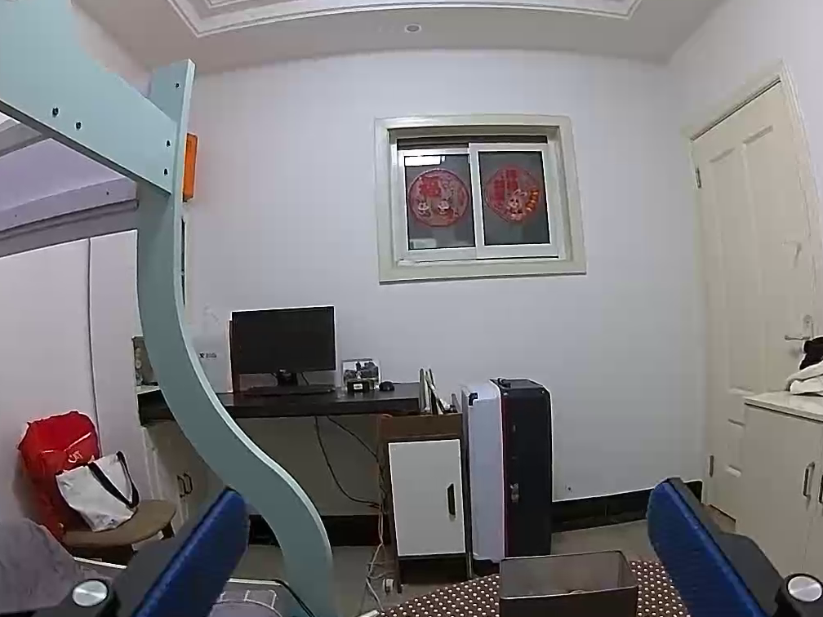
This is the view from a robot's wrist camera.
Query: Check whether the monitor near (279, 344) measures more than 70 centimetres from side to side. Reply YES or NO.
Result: NO.
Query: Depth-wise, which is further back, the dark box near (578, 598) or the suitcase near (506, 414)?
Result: The suitcase.
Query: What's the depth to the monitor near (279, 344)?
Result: Around 223.1 centimetres.
